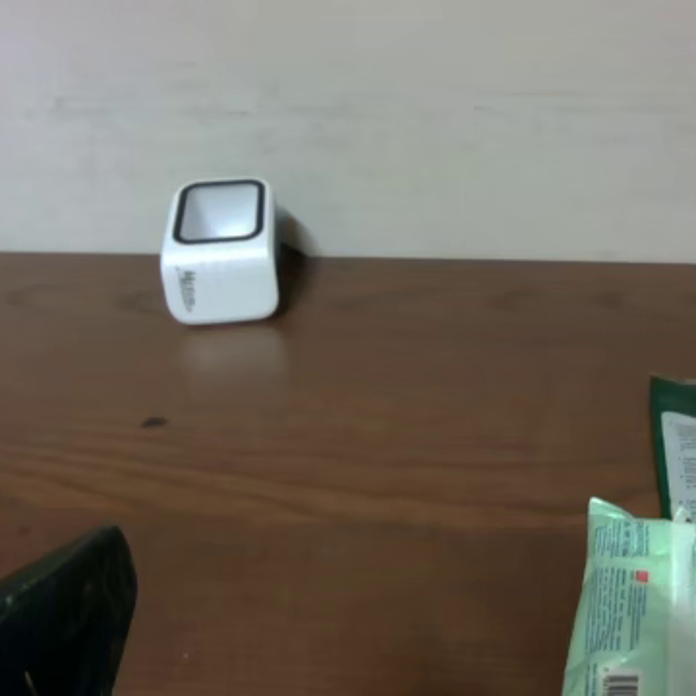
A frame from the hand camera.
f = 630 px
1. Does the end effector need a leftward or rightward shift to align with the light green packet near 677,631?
Right.
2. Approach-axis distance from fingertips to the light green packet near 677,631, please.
Roughly 10 cm.
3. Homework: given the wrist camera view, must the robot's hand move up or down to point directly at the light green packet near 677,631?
Down.
